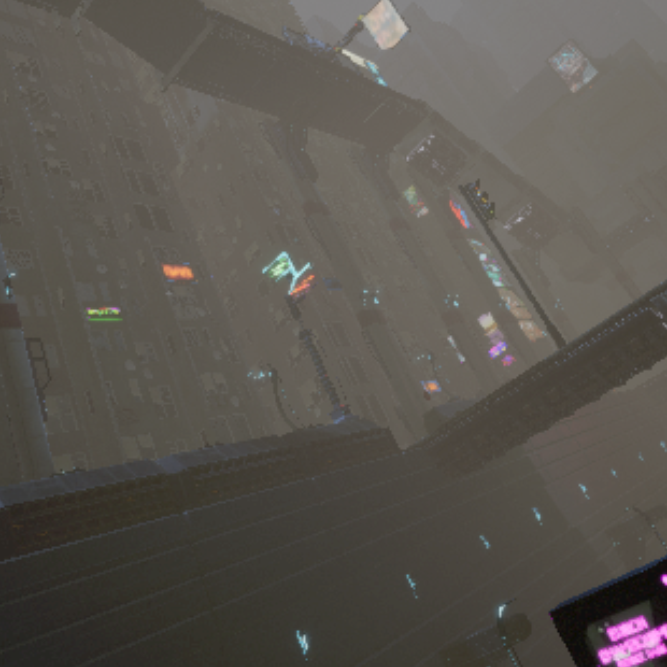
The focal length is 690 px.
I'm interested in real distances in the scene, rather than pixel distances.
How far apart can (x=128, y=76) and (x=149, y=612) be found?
147 feet

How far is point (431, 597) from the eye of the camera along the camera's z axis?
28.5 metres

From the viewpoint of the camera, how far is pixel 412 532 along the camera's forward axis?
29386 mm

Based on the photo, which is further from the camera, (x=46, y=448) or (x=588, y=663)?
(x=46, y=448)

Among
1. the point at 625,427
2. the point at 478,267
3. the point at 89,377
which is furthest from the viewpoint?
the point at 478,267

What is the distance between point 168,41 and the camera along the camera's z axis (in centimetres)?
3927

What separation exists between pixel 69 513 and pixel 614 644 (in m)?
15.0

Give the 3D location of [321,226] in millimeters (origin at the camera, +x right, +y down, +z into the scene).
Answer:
(-802, -7594, 46791)

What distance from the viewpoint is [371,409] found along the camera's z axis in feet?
161

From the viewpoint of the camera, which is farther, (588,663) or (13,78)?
(13,78)

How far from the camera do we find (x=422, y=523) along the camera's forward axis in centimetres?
3015

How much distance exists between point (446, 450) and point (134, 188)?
26252 millimetres

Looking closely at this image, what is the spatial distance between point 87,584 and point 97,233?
25.1m

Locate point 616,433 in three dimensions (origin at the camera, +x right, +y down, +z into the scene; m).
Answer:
(19.97, 6.57, 50.23)

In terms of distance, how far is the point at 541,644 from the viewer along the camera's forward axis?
31340 millimetres

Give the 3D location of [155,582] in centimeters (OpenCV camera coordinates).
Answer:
(-491, 663, 2076)

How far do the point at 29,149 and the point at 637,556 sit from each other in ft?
136

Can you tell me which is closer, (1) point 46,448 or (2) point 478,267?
(1) point 46,448

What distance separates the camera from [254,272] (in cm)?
5412

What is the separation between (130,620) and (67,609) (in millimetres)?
1732

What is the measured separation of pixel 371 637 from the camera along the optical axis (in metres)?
25.4

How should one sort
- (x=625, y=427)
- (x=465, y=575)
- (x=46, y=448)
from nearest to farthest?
(x=46, y=448) → (x=465, y=575) → (x=625, y=427)

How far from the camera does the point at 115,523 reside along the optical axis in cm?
2122
